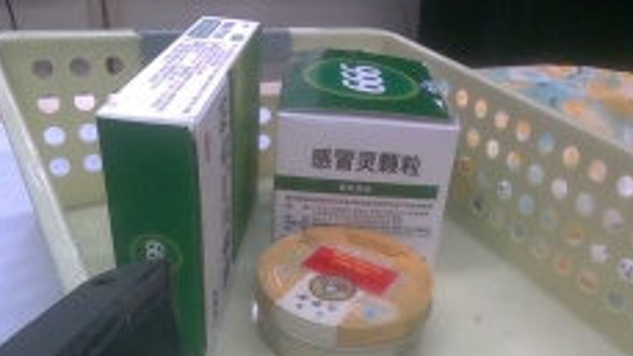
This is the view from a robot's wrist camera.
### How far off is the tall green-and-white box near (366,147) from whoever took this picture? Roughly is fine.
10 in.

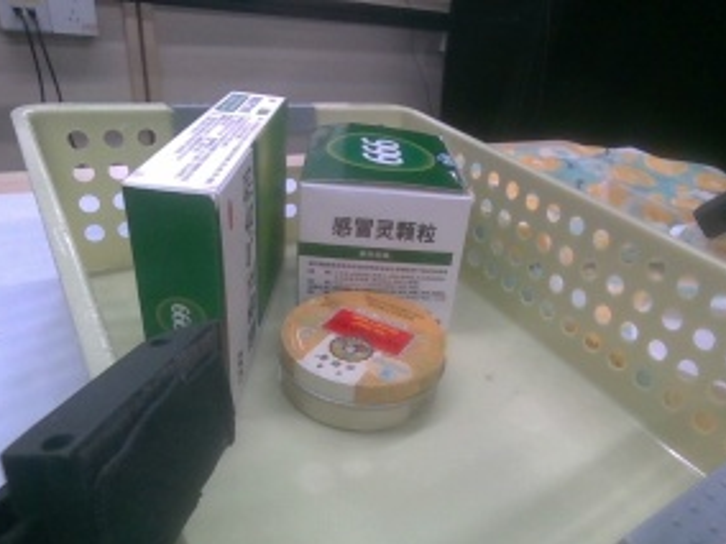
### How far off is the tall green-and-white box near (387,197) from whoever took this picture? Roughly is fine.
10 in.

